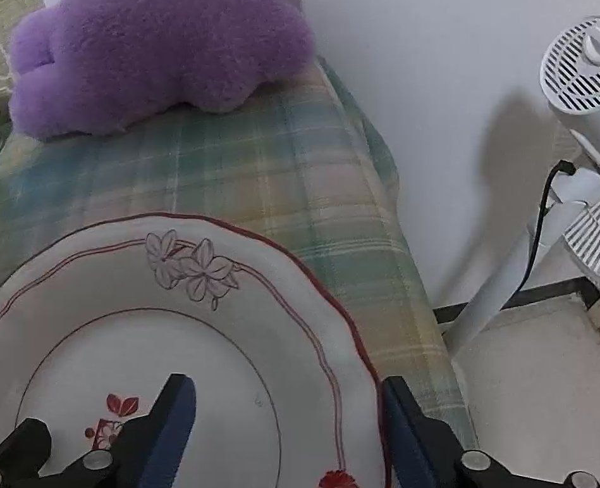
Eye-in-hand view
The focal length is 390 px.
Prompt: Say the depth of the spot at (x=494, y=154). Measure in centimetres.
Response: 45.7 centimetres.

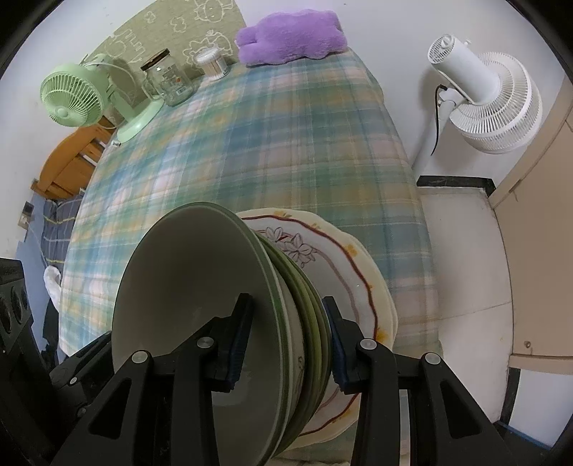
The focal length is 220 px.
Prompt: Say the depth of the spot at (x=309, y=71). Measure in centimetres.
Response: 30.9 centimetres.

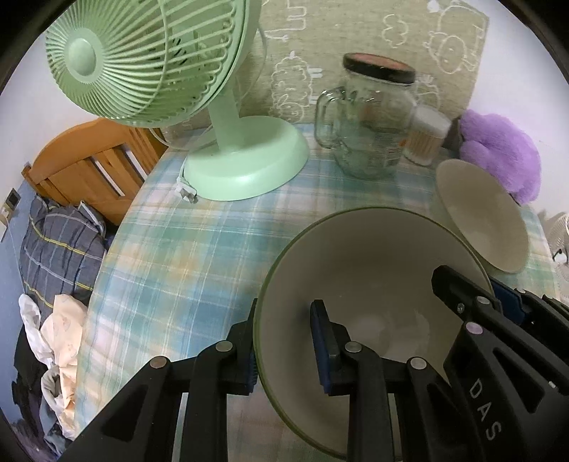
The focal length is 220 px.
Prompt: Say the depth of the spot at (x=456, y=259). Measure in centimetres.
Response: 9.9 centimetres.

